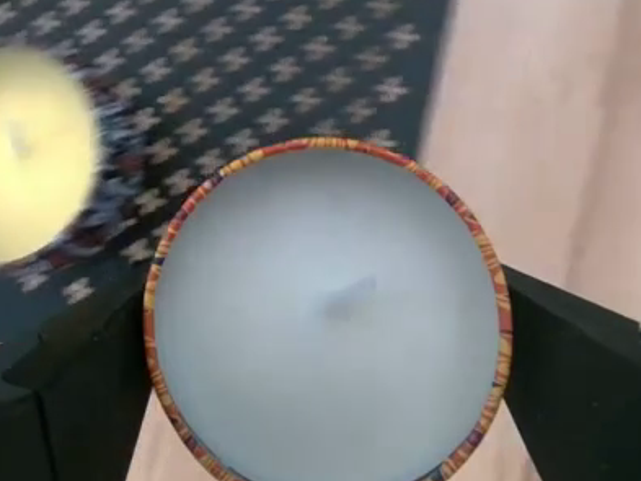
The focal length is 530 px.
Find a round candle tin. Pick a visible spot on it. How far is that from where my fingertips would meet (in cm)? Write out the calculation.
Where the fingertips would meet: pixel (325, 289), depth ~ 11.0 cm
Round candle tin: pixel (328, 307), depth ~ 8.3 cm
Ahead = object depth - fingertip depth = 8.3 - 11.0 = -2.7 cm
Right of the fingertips ~ -0.2 cm
Down from the fingertips ~ -0.2 cm
Total distance = sqrt(ahead**2 + right**2 + down**2) = sqrt((-2.7)**2 + (-0.2)**2 + (-0.2)**2) = 2.7 cm
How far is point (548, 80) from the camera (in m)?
0.28
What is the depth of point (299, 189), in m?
0.09
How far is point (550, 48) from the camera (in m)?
0.28
